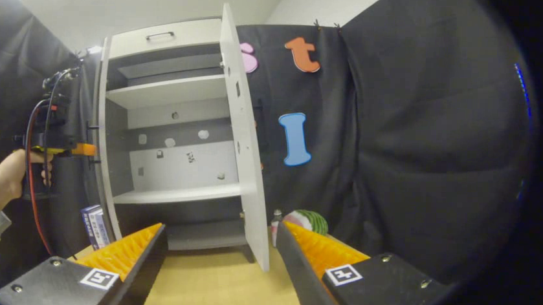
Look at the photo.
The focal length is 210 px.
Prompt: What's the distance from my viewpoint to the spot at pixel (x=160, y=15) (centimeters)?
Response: 166.0

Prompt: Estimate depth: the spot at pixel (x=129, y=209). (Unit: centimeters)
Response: 68.8

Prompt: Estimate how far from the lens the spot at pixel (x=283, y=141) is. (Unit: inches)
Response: 43.8

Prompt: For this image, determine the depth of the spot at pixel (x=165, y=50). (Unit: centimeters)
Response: 62.0

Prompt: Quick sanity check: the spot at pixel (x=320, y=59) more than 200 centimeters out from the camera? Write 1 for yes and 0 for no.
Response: 0

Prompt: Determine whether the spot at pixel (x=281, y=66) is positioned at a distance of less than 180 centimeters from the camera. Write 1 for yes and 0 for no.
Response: 1

